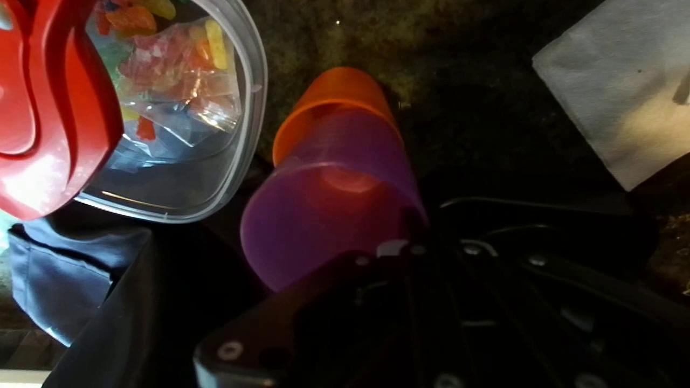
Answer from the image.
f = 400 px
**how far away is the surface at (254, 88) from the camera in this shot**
20.4 cm

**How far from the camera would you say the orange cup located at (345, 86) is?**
23.2 cm

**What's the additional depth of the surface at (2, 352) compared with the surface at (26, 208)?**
25.2 cm

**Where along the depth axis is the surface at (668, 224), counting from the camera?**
35.4 cm

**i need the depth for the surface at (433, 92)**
29.0 cm

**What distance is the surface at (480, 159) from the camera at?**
32.2 cm

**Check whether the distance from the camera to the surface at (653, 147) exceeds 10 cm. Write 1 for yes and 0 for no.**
1

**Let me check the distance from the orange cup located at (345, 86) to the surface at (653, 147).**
24.8 cm

